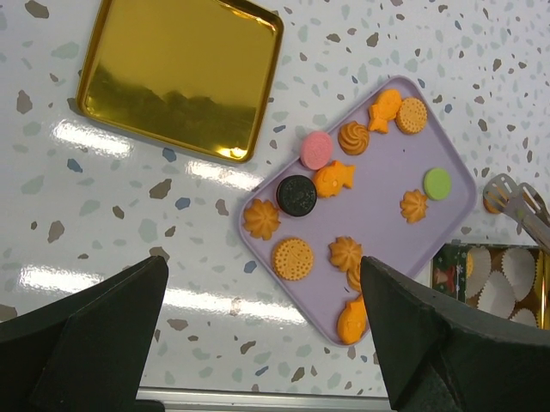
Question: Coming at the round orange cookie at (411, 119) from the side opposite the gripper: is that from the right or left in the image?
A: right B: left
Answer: A

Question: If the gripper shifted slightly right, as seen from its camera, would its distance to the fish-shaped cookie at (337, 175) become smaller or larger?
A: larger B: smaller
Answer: B

